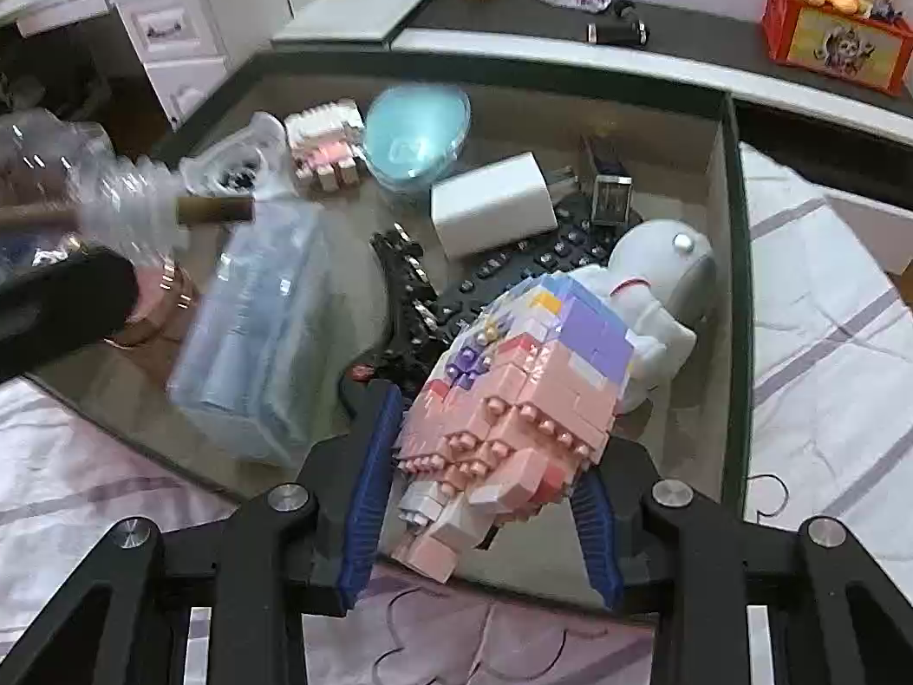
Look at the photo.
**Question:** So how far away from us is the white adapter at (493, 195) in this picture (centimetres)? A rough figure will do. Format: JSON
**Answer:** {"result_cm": 22}

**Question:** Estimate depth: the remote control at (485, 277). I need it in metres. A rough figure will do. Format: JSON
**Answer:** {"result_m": 0.22}

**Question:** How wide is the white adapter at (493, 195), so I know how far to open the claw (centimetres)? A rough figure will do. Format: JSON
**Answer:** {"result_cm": 5}

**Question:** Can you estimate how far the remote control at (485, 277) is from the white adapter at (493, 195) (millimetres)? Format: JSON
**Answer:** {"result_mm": 33}

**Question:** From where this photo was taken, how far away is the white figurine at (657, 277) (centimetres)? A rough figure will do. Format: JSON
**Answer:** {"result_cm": 17}

